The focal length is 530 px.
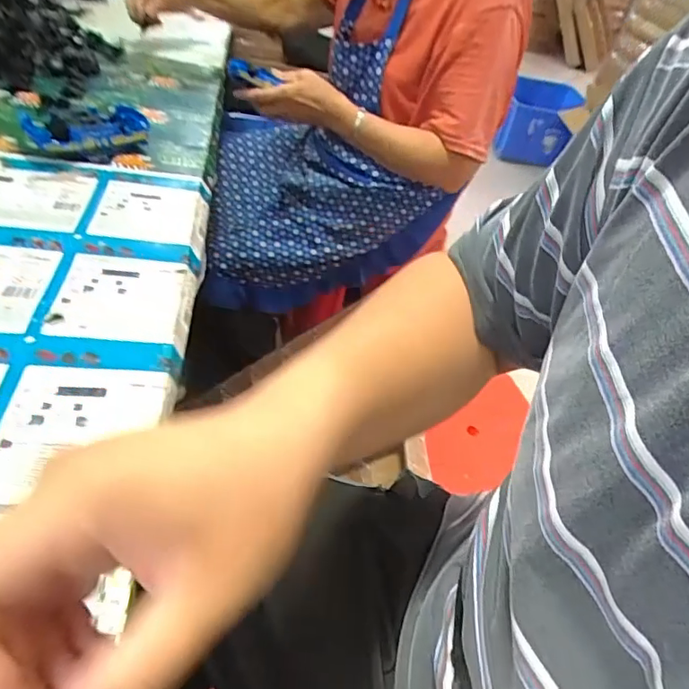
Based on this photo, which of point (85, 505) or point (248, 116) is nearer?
point (85, 505)

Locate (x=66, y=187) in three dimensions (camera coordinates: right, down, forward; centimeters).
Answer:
(-31.8, -18.0, 60.7)

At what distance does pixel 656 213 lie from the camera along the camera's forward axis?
8.72 inches

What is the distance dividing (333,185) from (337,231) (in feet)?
0.347

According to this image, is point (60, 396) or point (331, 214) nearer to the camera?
point (60, 396)

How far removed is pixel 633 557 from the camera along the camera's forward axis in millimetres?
206

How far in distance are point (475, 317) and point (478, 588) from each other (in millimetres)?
162

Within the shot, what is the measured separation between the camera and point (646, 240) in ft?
0.723

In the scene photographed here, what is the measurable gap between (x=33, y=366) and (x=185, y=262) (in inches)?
7.20

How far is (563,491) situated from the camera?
0.229 meters

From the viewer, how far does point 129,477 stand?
0.165 meters

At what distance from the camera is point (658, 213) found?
0.221 meters

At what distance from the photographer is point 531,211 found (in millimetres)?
300

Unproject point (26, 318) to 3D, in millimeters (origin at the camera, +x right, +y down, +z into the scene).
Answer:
(-257, -21, 429)

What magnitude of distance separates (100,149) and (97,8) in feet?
3.832

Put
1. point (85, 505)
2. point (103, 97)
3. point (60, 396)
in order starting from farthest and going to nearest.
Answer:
point (103, 97) > point (60, 396) > point (85, 505)

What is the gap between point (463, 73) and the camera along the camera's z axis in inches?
33.32

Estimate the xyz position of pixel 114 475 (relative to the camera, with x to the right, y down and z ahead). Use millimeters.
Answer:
(-71, 40, 164)

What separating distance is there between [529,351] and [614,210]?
0.125m

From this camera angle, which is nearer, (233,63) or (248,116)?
(233,63)

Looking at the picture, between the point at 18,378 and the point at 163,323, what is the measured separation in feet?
0.373

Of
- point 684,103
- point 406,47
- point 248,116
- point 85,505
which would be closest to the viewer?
point 85,505

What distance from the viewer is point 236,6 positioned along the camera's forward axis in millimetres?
1311
